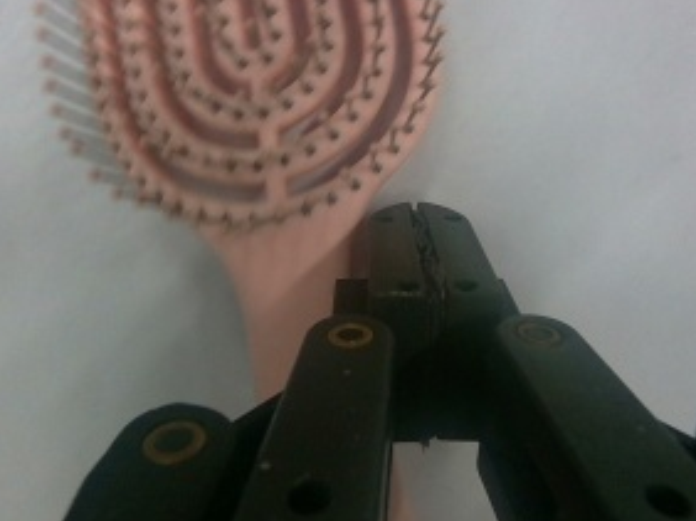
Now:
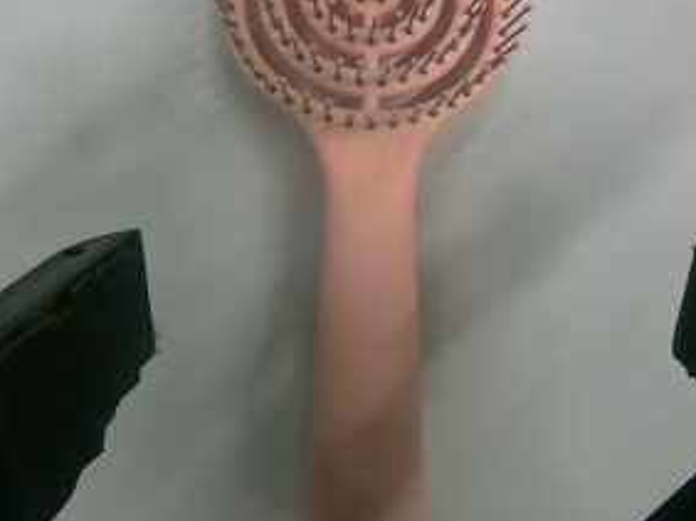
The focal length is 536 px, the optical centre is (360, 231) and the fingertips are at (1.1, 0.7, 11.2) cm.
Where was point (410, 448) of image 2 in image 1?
out of view
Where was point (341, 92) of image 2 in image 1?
[238, 185]
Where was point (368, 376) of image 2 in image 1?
out of view
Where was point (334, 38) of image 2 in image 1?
[218, 120]
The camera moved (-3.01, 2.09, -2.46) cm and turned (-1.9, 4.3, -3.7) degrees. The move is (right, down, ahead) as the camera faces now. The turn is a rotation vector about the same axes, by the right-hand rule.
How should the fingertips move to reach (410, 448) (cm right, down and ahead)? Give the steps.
In image 1: out of view, so can't triangulate
Depth by eye: about 10.1 cm
Right of the camera = (x - centre x) * depth / focal length = (410 - 360) * 10.1 / 536 = 0.9 cm
Down from the camera = (y - centre y) * depth / focal length = (448 - 231) * 10.1 / 536 = 4.1 cm
From the fingertips = (right, down, depth) - fingertips = (0.9, 4.1, 10.1) - (1.1, 0.7, 11.2) = (-0.2, 3.4, -1.1) cm
Would closing now pinch that exact spot? no
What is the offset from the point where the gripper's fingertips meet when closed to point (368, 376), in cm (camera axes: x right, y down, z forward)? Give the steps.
In image 1: out of view, so can't triangulate
Depth by eye: about 10.1 cm
Right of the camera = (x - centre x) * depth / focal length = (368 - 360) * 10.1 / 536 = 0.2 cm
Down from the camera = (y - centre y) * depth / focal length = (376 - 231) * 10.1 / 536 = 2.7 cm
From the fingertips = (right, down, depth) - fingertips = (0.2, 2.7, 10.1) - (1.1, 0.7, 11.2) = (-0.9, 2.0, -1.1) cm
Would closing now pinch that exact spot? maybe
